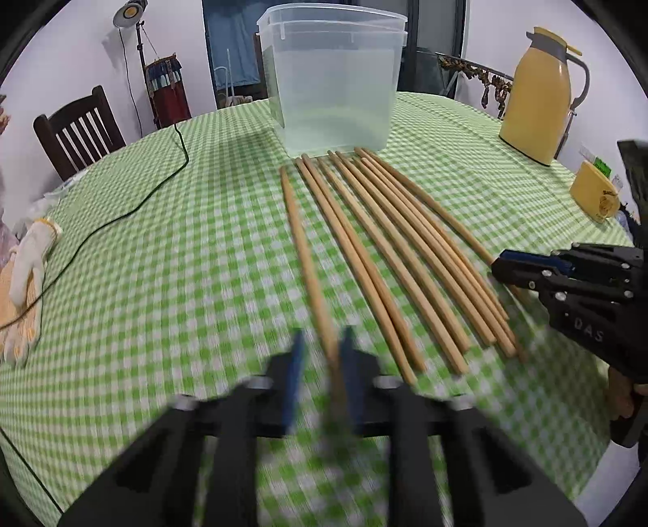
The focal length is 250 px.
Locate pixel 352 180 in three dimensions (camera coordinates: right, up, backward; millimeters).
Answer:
(29, 85, -215)

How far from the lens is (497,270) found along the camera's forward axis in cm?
14.7

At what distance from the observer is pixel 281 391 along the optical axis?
79 millimetres

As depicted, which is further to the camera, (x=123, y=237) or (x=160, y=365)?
(x=123, y=237)

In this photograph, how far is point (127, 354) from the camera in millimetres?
119

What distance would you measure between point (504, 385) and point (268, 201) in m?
0.222

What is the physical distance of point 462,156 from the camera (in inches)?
10.86

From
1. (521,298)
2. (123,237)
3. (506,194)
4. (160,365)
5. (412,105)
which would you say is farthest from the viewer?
(412,105)

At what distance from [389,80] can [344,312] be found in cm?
24.4

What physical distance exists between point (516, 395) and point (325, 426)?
11.4 cm

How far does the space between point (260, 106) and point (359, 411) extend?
21.55 inches

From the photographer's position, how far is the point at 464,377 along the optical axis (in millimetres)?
112

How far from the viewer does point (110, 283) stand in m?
0.153

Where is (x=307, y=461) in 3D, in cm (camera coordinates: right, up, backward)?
(-0.7, -8.7, -9.0)

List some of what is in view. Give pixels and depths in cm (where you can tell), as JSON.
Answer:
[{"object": "clear plastic tub", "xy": [335, 81]}, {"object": "green-checked tabletop", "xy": [161, 264], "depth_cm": 16.4}, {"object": "yellow jug", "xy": [538, 98]}]

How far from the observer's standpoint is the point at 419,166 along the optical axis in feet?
0.805

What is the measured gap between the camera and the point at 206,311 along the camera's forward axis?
140mm

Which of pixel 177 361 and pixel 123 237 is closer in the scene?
pixel 177 361
